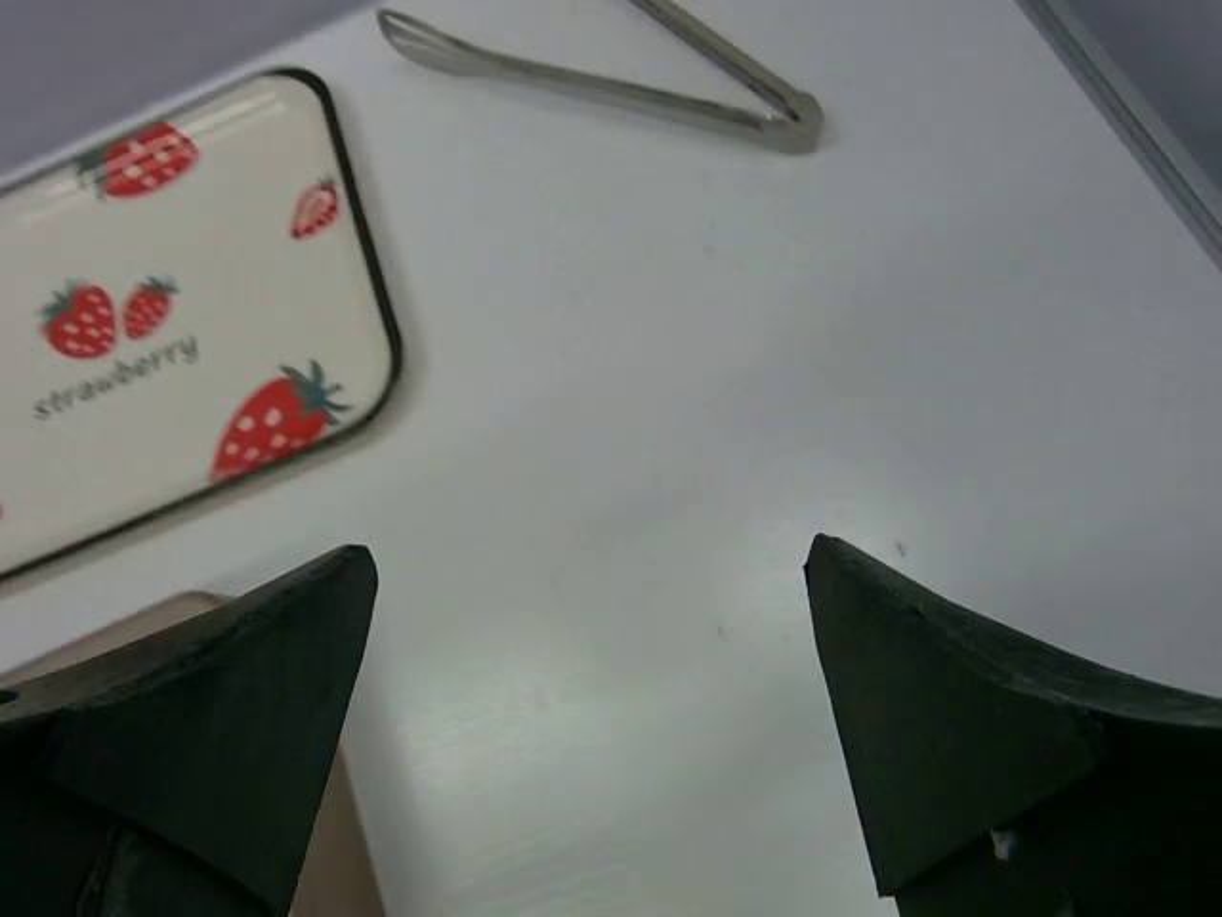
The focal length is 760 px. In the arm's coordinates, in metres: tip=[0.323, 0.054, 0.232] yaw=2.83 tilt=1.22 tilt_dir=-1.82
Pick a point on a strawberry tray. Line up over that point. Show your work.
Strawberry tray: at (201, 335)
Going straight down, the gripper lands at: (693, 658)
Error right in the picture ~ -0.278 m
Error up in the picture ~ 0.190 m
Picture right, in the arm's axes = (cos(yaw), sin(yaw)) = (cos(2.83), sin(2.83)) = (-0.952, 0.307)
Picture up, in the arm's axes = (-sin(yaw), cos(yaw)) = (-0.307, -0.952)
Move = error right * picture right + error up * picture up = -0.278 * (-0.952, 0.307) + 0.190 * (-0.307, -0.952) = (0.206, -0.266) m
Target = tip + move = (0.323, 0.054) + (0.206, -0.266) = (0.529, -0.212) m
Distance to move = sqrt(0.206**2 + (-0.266)**2) = 0.336 m
Lined up before the move (within 0.02 m)? 0.336 >= 0.02, so no
